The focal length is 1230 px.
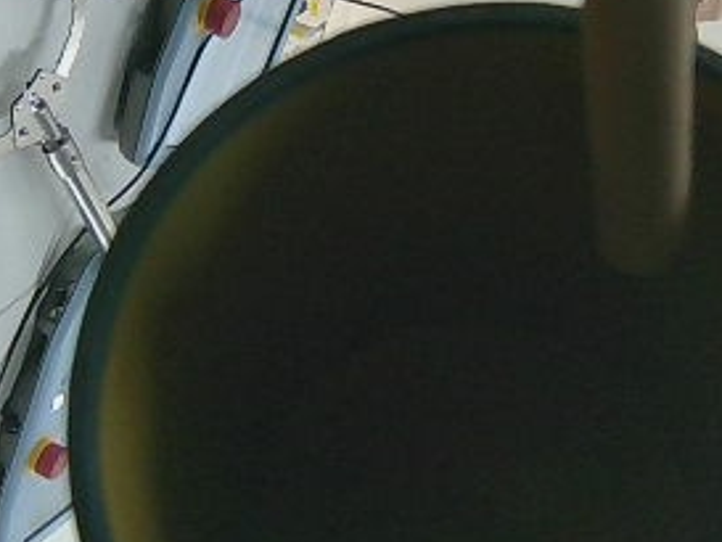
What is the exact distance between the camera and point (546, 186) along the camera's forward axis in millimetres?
144

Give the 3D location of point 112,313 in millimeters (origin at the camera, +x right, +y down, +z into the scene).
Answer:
(-22, 4, 109)

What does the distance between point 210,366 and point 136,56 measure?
0.774 m

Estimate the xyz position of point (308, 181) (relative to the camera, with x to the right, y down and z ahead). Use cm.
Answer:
(-0.6, -1.0, 13.3)

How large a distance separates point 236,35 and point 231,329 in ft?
2.756

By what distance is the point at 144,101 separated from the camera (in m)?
0.879

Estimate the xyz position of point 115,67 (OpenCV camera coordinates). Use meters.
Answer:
(-0.171, -0.142, 0.863)

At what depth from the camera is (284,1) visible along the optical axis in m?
1.027

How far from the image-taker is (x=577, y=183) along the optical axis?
142 mm

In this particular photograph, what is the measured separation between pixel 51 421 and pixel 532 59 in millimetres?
890

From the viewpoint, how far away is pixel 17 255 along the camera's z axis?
85.7 cm

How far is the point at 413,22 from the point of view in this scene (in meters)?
0.119

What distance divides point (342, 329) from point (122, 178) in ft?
2.676

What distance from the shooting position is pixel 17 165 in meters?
0.797

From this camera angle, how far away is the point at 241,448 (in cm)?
16.1

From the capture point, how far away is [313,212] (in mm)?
139

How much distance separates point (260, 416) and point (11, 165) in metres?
0.663
